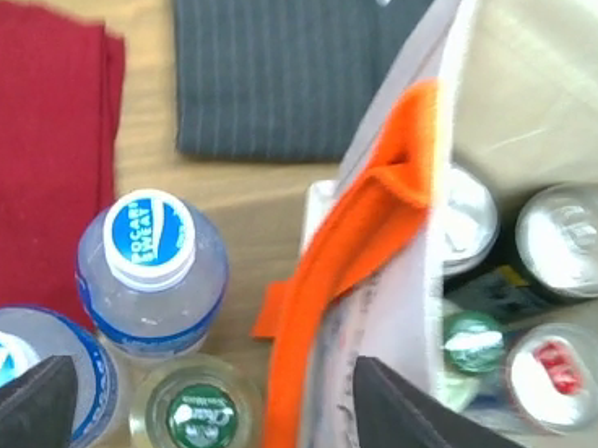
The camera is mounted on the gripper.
Euclidean distance to the canvas bag seen at 551,80 from fingertips:
161 mm
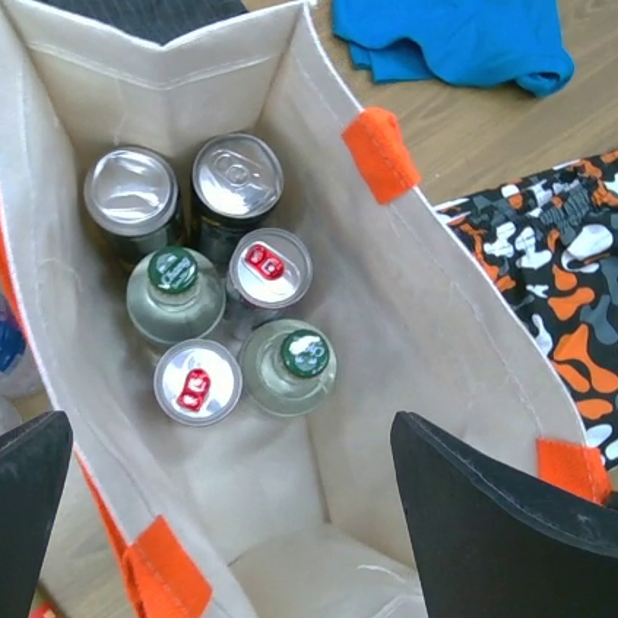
Euclidean distance to the canvas bag seen at 257,526 from fingertips:
333 mm
